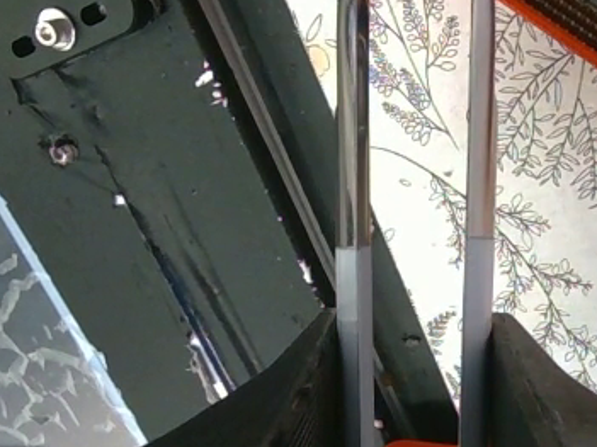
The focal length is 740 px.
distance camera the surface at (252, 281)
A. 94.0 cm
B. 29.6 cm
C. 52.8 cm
B.

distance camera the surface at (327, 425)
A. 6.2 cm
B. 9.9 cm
B.

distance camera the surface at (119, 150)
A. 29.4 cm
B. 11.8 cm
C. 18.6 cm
A.

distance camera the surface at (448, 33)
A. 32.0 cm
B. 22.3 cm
B.

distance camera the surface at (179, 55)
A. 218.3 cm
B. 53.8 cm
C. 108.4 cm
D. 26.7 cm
D.

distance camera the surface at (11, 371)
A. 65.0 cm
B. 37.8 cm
B.

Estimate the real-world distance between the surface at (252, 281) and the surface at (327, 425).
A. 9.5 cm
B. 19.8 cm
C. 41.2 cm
B.

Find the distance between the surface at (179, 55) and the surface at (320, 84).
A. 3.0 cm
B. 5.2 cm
B.

